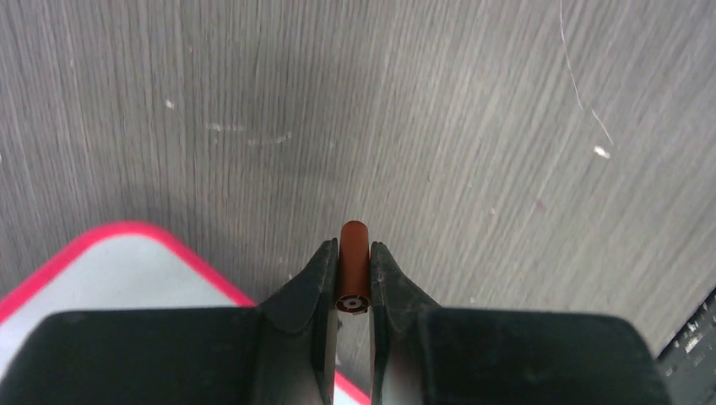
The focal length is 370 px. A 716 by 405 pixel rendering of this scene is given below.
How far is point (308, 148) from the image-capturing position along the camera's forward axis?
0.547 ft

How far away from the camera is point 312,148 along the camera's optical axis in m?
0.167

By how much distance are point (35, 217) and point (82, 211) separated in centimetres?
2.6

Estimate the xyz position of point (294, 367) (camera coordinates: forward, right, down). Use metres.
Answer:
(0.053, -0.009, 0.024)

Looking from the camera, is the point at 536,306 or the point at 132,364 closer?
the point at 132,364

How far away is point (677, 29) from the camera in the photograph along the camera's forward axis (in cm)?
14.1

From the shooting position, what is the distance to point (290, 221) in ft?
0.603

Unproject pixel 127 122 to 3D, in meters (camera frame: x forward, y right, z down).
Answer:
(0.163, -0.103, -0.037)

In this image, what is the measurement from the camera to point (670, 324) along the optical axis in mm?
209

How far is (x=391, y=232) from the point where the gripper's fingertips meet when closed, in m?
0.041

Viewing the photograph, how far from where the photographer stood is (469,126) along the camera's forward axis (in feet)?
0.525

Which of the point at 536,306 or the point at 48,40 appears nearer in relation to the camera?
the point at 48,40

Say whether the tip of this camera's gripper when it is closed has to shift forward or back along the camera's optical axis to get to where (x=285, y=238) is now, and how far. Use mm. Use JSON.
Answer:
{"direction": "forward", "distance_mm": 39}

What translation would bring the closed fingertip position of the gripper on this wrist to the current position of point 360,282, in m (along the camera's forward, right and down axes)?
(-0.033, 0.003, 0.007)

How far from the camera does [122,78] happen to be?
154 mm

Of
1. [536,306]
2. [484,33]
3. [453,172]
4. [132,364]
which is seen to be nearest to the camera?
[132,364]

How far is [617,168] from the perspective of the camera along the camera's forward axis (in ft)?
0.549

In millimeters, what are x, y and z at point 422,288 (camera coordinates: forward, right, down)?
(201, 36, 46)

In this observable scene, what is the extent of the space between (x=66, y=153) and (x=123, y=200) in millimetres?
32

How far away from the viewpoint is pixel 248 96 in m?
0.157

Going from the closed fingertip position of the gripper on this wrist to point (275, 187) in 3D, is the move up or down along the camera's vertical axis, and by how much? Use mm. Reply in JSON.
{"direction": "up", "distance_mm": 26}

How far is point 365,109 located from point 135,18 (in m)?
0.098

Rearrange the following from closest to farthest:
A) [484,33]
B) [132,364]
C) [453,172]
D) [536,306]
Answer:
[132,364]
[484,33]
[453,172]
[536,306]

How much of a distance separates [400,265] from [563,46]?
0.123m

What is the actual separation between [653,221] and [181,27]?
0.766 ft

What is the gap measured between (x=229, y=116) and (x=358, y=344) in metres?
0.149

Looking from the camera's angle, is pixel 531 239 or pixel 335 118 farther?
pixel 531 239
